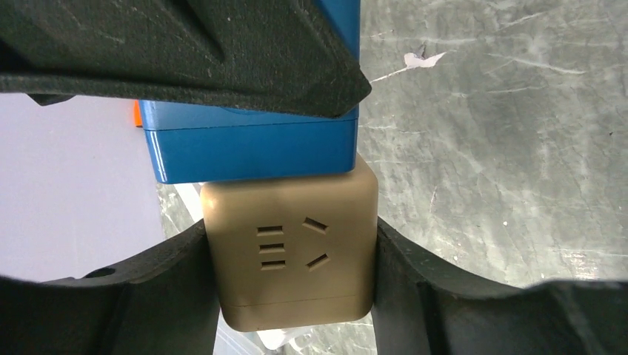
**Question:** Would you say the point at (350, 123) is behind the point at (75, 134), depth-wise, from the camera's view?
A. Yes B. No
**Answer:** B. No

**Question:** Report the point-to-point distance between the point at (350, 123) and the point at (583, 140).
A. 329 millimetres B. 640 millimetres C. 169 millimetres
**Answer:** C. 169 millimetres

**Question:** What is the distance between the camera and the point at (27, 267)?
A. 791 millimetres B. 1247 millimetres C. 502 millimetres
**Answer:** C. 502 millimetres

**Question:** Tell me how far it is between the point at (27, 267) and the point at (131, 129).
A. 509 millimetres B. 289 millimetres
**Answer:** B. 289 millimetres

